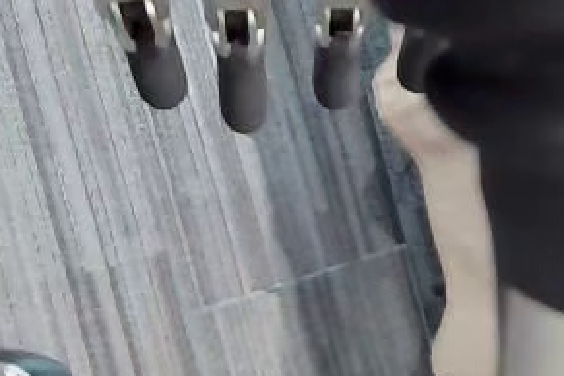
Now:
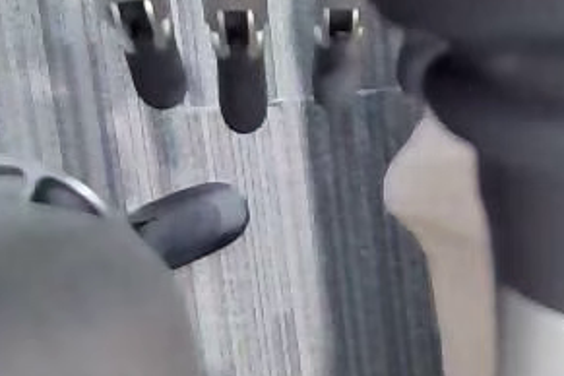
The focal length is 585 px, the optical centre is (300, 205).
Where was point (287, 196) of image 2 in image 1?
out of view
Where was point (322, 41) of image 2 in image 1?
on the gripper
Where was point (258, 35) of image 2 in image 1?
on the gripper
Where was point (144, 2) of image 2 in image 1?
on the gripper
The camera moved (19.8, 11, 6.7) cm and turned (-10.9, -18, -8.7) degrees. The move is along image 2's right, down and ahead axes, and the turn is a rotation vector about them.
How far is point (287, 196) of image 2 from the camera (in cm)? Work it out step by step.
Match in image 1: out of view, so can't triangulate
Depth by eye ≈ 60.7 cm
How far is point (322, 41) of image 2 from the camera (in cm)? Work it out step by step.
Match in image 1: it moves with the camera, so can't triangulate
Depth by eye ≈ 15.3 cm
